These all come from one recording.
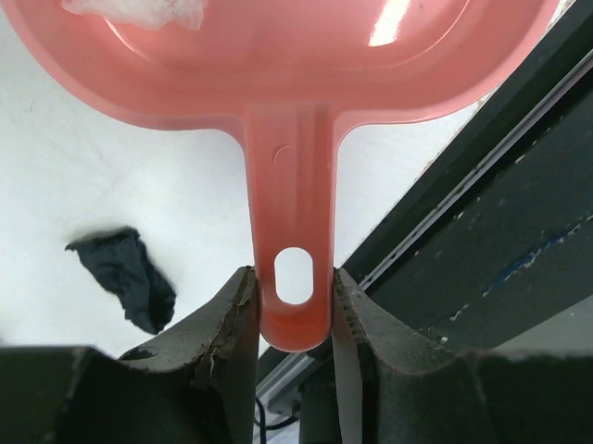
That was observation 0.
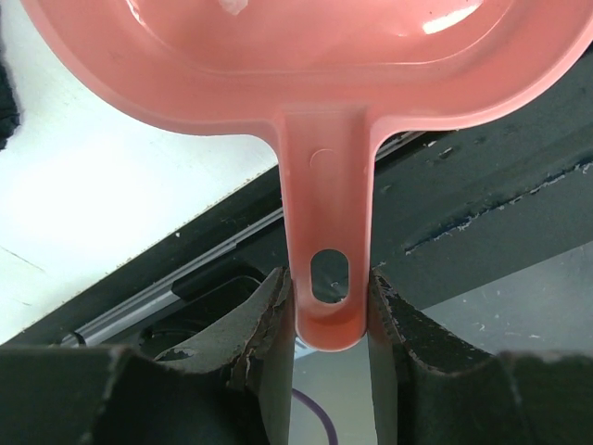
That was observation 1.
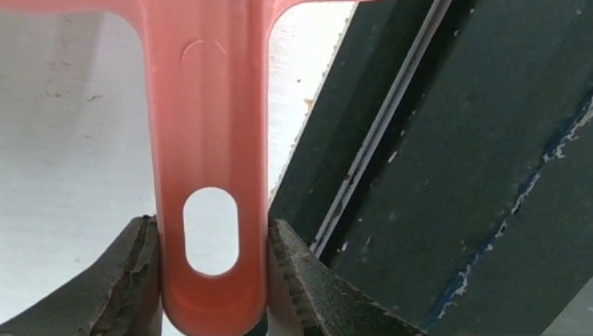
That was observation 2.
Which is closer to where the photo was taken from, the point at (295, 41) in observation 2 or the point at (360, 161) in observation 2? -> point at (295, 41) in observation 2
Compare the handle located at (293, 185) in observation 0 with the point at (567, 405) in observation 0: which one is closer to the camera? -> point at (567, 405) in observation 0
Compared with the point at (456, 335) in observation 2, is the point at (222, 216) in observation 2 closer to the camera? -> Yes.
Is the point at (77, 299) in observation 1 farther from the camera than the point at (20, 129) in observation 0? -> Yes.
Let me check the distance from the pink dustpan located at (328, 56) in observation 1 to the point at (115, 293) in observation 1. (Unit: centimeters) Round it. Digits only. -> 24
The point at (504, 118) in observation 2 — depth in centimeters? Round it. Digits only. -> 22
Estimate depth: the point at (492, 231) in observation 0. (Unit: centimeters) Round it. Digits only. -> 24
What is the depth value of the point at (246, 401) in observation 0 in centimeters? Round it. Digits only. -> 10
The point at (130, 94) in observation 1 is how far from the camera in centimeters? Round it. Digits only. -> 12
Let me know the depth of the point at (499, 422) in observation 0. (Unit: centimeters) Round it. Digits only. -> 3
